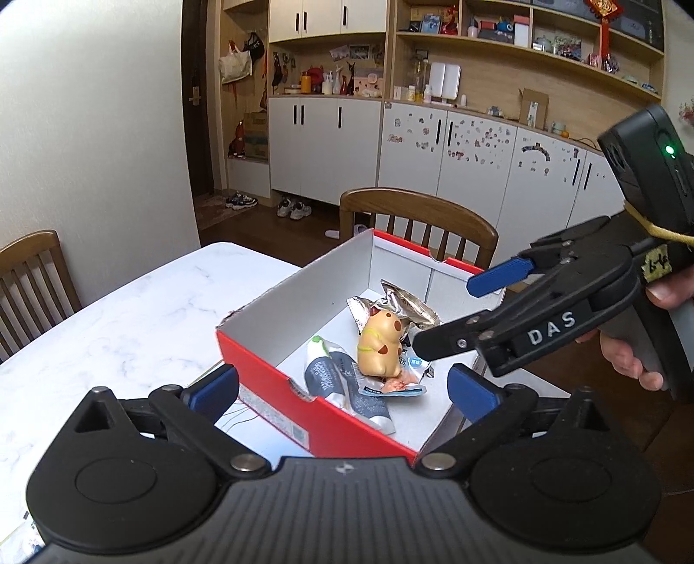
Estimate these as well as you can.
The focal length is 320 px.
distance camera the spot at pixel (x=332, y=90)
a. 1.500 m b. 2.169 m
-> b.
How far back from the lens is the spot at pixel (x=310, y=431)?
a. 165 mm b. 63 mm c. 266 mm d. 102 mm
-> c.
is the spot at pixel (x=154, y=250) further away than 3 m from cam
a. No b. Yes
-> a.
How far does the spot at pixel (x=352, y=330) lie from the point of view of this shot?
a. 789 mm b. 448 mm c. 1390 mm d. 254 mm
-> b.
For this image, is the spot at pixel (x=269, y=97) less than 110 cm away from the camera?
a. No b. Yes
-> a.
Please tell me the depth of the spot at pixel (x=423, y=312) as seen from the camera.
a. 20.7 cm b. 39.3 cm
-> b.
